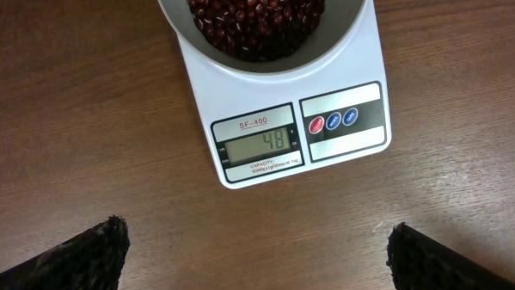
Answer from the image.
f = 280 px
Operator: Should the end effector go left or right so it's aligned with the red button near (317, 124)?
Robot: Looks like right.
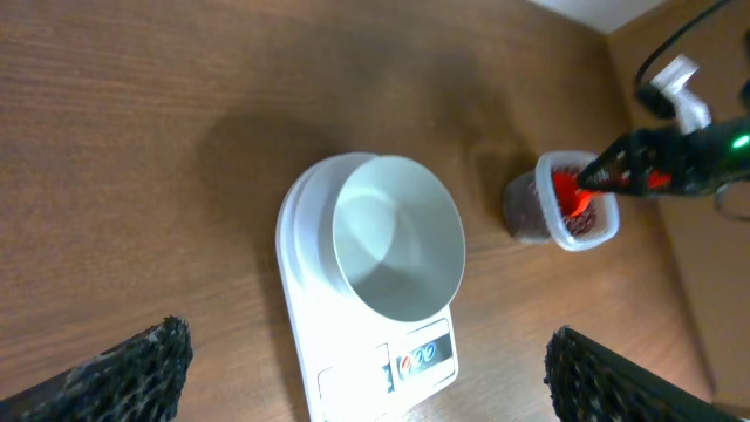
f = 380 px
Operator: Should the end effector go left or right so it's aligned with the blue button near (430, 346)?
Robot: Looks like right.
